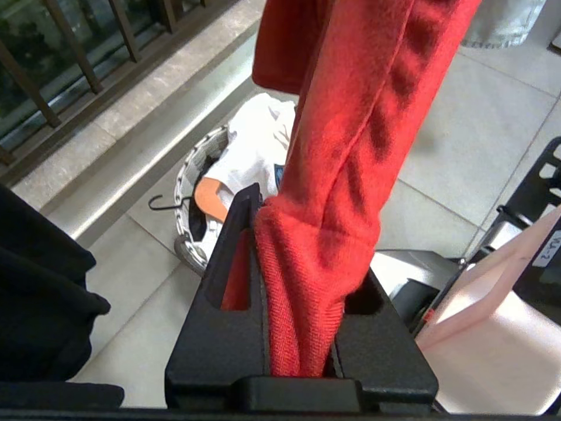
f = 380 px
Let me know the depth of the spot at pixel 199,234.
0.763 meters
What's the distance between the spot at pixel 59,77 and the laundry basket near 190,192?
0.386 meters
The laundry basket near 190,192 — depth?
0.814 meters
